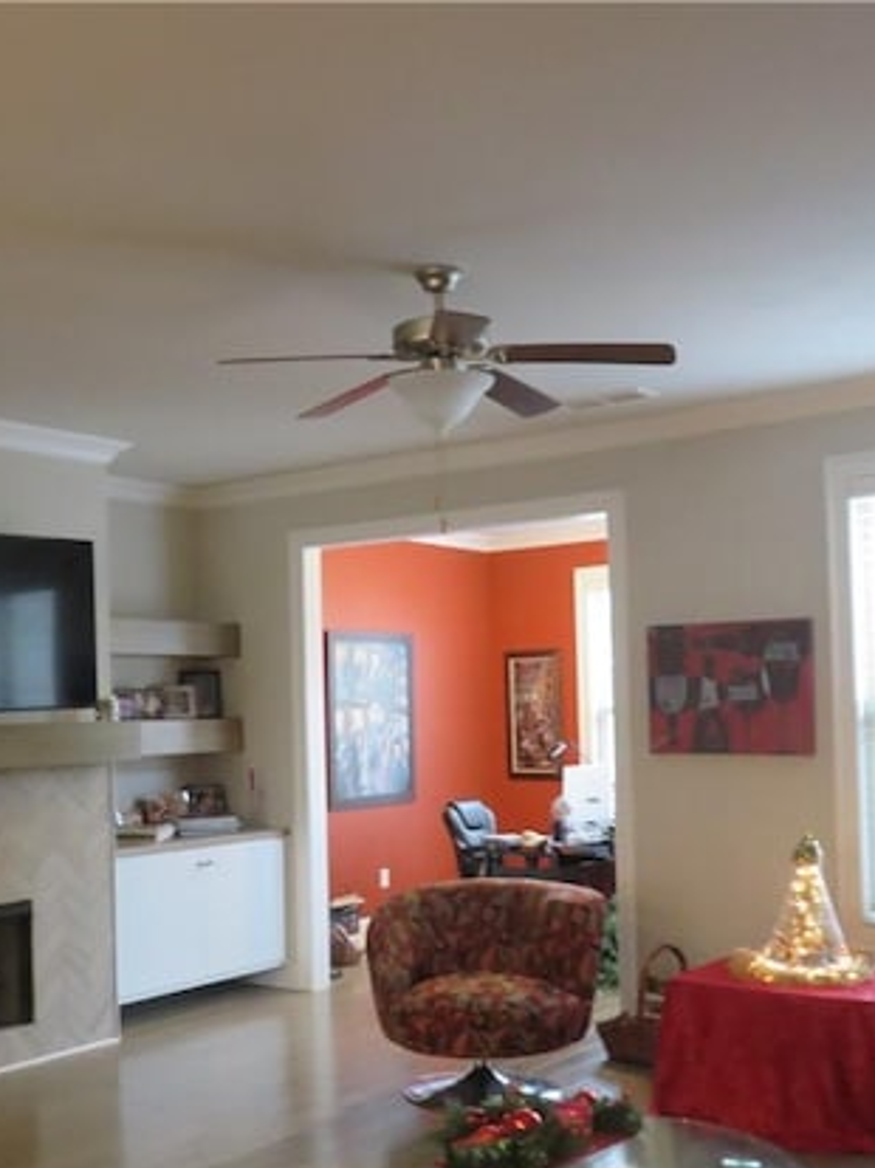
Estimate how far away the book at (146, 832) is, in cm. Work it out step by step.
Edge pixels: (117, 836), (176, 831)
Physical size ≈ 27.7 cm
Size in the image = √((176 − 117)² + (836 − 831)²) = 59 px
Focal length ≈ 1380 px
Depth = focal length × physical size ÷ size in the image = 1380 × 27.7 ÷ 59 = 647.9 cm
